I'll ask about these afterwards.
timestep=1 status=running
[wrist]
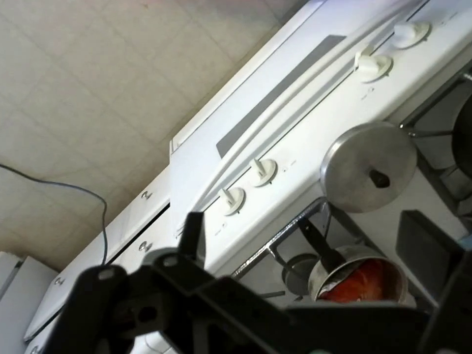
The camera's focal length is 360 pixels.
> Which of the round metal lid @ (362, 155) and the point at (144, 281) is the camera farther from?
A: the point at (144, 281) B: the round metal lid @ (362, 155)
B: the round metal lid @ (362, 155)
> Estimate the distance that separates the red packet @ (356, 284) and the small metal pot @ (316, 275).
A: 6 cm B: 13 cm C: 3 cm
A: 6 cm
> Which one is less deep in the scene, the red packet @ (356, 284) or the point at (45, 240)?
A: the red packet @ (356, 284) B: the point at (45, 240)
A: the red packet @ (356, 284)
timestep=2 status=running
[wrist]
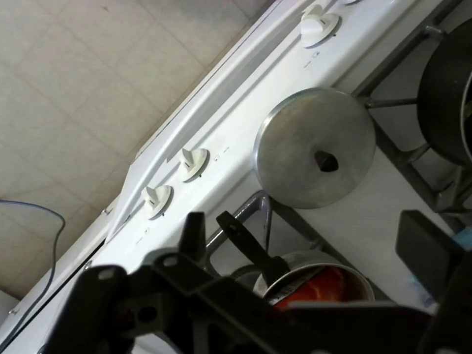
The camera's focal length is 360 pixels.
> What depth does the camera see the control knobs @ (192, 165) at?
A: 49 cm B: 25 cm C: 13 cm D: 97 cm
A: 49 cm
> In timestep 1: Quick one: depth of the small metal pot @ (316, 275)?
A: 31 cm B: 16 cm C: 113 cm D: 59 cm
D: 59 cm
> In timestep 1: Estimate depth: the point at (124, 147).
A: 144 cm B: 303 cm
A: 144 cm
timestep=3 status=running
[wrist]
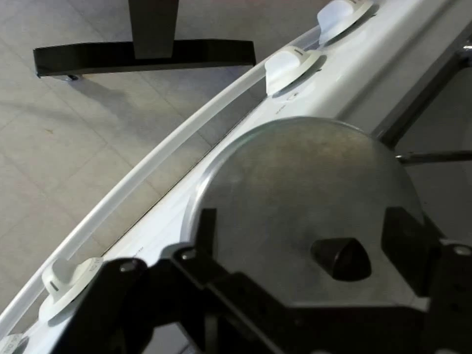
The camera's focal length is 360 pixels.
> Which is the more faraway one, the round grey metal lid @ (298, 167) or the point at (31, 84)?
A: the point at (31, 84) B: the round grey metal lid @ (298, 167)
A: the point at (31, 84)
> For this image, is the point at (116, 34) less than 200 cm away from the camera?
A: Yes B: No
A: Yes
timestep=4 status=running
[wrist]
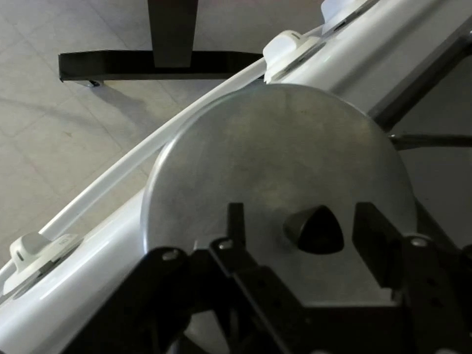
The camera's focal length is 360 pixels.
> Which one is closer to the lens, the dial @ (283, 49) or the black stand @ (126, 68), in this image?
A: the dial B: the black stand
A: the dial
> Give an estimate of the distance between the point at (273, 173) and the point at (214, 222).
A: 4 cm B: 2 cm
A: 4 cm
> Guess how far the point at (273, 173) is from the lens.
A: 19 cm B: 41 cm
A: 19 cm
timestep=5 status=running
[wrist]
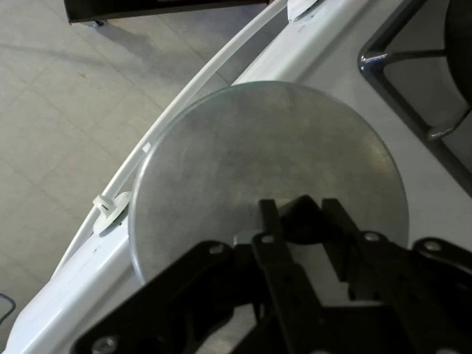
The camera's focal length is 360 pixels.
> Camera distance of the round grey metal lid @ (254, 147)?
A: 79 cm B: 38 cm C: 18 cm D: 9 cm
C: 18 cm
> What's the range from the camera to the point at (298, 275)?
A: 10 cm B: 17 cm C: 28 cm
A: 10 cm
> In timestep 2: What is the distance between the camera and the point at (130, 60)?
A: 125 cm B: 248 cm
A: 125 cm
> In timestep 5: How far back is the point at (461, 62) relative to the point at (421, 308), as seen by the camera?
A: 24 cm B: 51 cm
A: 24 cm
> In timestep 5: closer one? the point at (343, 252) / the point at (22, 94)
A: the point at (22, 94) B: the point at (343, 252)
B: the point at (343, 252)
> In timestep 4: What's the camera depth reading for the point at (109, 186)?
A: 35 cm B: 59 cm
A: 35 cm
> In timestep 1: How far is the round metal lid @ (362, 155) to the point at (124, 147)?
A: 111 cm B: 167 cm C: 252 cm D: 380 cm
A: 111 cm
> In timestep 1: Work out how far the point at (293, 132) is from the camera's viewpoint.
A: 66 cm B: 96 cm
A: 66 cm
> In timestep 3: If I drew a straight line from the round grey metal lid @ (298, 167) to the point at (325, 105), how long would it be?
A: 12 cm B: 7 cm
B: 7 cm
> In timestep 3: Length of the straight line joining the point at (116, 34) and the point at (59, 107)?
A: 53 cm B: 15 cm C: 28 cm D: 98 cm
C: 28 cm
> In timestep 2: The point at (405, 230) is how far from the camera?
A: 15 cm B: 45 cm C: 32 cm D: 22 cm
A: 15 cm
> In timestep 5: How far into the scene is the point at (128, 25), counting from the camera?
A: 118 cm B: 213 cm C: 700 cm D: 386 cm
A: 118 cm
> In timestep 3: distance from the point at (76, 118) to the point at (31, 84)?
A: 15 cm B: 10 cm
A: 15 cm
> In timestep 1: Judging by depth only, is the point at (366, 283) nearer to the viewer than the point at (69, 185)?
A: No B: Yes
B: Yes
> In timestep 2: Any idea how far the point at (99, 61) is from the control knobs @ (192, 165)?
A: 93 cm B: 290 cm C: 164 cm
A: 93 cm
